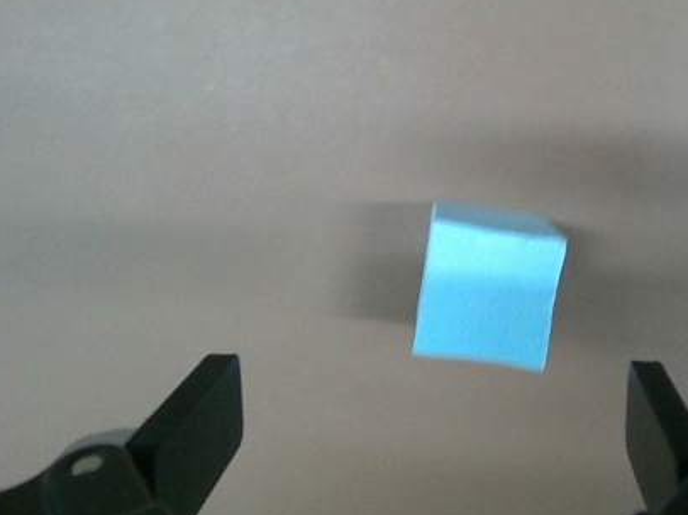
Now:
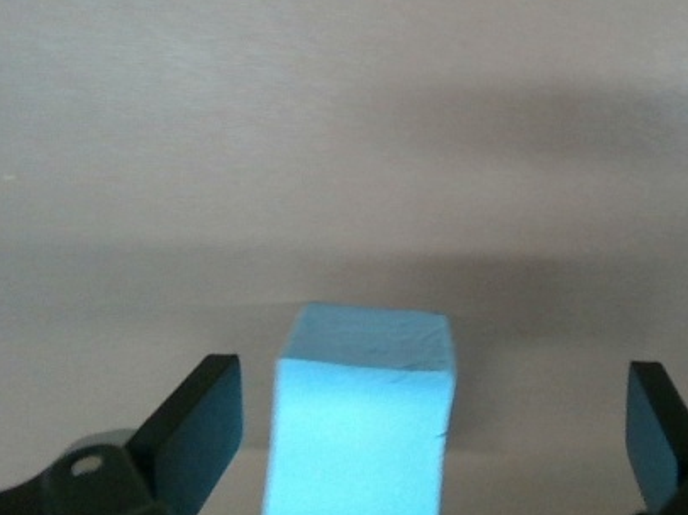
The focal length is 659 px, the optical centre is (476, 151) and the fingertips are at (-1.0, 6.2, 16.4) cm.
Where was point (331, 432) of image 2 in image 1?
[468, 282]
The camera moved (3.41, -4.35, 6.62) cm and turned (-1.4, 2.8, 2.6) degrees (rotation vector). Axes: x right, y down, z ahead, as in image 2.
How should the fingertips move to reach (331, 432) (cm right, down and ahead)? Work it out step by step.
In image 1: (468, 282)
Lens distortion: small
With the camera's turn undone = (468, 282) rotated by (1.4, -2.8, -2.6) degrees = (441, 266)
Parallax in y = 266 - 432 = -166 px
Pixels from centre = 266 - 151 = 115 px
Depth = (focal length × move down - pixels from centre × move ahead) / parallax = (659 × (-4.35) - 115 × 6.62) / (-166) = (-2866.65 - 761.3) / (-166) = -3627.95 / (-166) = 21.9 cm
Right of the camera = (x - centre x) × depth / focal length = (331 - 476) × 21.9 / 659 = -4.8 cm
Down from the camera = (y - centre y) × depth / focal length = (432 - 151) × 21.9 / 659 = 9.3 cm
Offset = (right, down, depth) - fingertips = (-4.8, 9.3, 21.9) - (-1.0, 6.2, 16.4) = (-3.8, 3.1, 5.5) cm
Between the fingers? no
